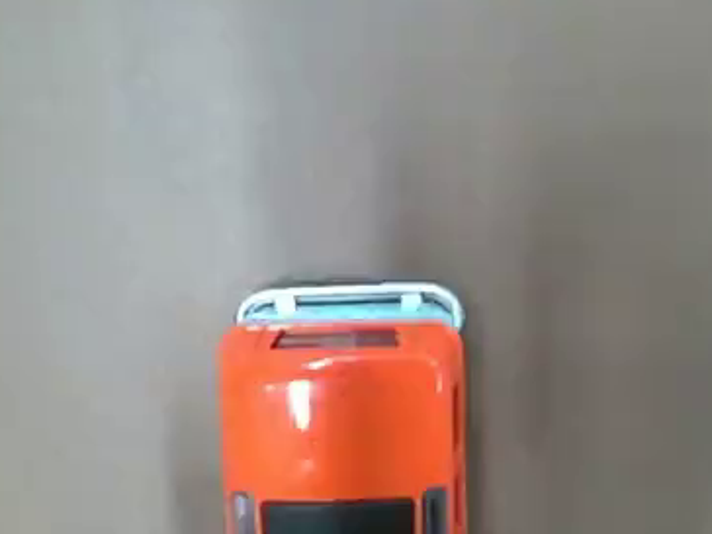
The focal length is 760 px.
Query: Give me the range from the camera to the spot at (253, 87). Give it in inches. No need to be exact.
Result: 7 in or so.
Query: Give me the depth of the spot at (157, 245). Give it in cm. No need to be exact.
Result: Depth: 18 cm.
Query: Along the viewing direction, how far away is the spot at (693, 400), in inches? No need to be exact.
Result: I'd estimate 7 in.
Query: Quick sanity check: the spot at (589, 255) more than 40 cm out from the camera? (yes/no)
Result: No.
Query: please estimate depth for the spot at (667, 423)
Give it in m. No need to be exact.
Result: I'd say 0.17 m.
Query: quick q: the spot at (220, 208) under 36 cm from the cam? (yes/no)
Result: Yes.
